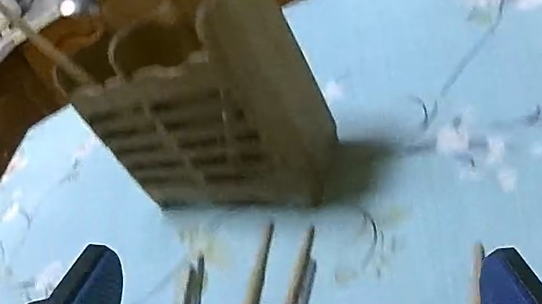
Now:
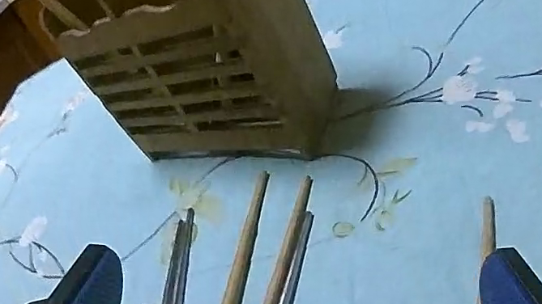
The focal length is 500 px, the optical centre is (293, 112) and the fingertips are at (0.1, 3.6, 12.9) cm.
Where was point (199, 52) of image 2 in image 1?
[207, 111]
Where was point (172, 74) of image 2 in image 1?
[180, 131]
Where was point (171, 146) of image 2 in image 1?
[181, 197]
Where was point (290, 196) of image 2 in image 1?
[294, 245]
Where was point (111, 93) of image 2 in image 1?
[123, 147]
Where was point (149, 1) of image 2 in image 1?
[157, 61]
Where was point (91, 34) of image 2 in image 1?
[103, 93]
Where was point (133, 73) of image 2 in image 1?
[143, 129]
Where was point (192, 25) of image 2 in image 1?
[200, 87]
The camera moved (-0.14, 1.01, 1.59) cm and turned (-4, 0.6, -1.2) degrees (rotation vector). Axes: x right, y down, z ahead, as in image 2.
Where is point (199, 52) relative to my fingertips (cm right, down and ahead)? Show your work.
Match in image 1: (207, 111)
Lens distortion: too large to triangulate
Estimated depth: about 23.6 cm
Right of the camera = (x - centre x) * depth / focal length = (199 - 293) * 23.6 / 500 = -4.4 cm
Down from the camera = (y - centre y) * depth / focal length = (52 - 112) * 23.6 / 500 = -2.8 cm
From the fingertips = (right, down, depth) - fingertips = (-4.4, -2.8, 23.6) - (0.1, 3.6, 12.9) = (-4.5, -6.4, 10.7) cm
Between the fingers? no
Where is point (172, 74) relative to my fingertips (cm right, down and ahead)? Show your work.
Match in image 1: (180, 131)
Lens distortion: small
Without the rotation = (180, 131) rotated by (4, -0.6, 1.2) degrees = (174, 94)
Disparity in y = 94 - 74 = 20 px
Pixels from centre = 94 - 112 = -18 px
Depth = (focal length * move down - pixels from centre * move ahead) / disparity = (500 * 1.01 - (-18) * 1.59) / 20 = (505 - (-28.62)) / 20 = 533.62 / 20 = 26.7 cm
Right of the camera: about -6.6 cm
Down from the camera: about -2.1 cm
From the fingertips = (right, down, depth) - fingertips = (-6.6, -2.1, 26.7) - (0.1, 3.6, 12.9) = (-6.7, -5.7, 13.8) cm
Between the fingers? no
